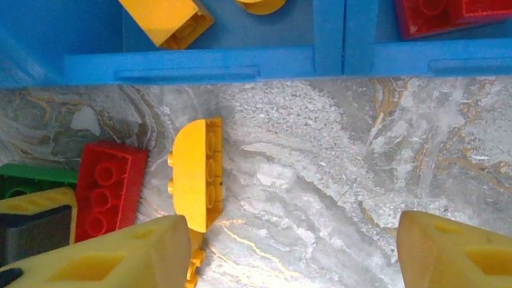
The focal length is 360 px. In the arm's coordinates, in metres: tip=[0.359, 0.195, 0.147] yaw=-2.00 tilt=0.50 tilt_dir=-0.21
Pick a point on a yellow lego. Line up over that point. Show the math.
Yellow lego: pixel (197, 173)
Going straight down, the gripper lands at: (316, 162)
Gap right in the picture ≈ -0.065 m
Gap up in the picture ≈ -0.001 m
Picture right, in the arm's axes = (cos(yaw), sin(yaw)) = (cos(-2.00), sin(-2.00)) = (-0.416, -0.909)
Picture up, in the arm's axes = (-sin(yaw), cos(yaw)) = (0.909, -0.416)
Move = gap right · picture right + gap up · picture up = -0.065 · (-0.416, -0.909) + (-0.001) · (0.909, -0.416) = (0.026, 0.060) m
Target = tip + move = (0.359, 0.195) + (0.026, 0.060) = (0.385, 0.255) m
Length of the move = √(0.026² + 0.060²) = 0.065 m
Already lined up (within 0.02 m)? 0.065 ≥ 0.02, so no
